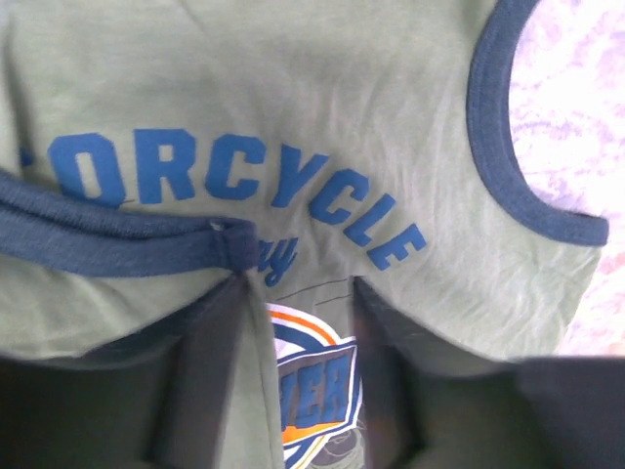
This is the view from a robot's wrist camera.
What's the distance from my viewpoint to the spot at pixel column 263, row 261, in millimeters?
165 millimeters.
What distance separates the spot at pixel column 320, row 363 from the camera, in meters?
0.196 meters.
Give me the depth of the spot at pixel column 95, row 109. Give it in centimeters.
12.5 centimeters.
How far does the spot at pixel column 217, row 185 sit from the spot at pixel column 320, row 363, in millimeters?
106 millimeters.
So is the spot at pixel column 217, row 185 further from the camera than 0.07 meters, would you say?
Yes.
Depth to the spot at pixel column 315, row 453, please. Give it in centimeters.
21.5 centimeters.
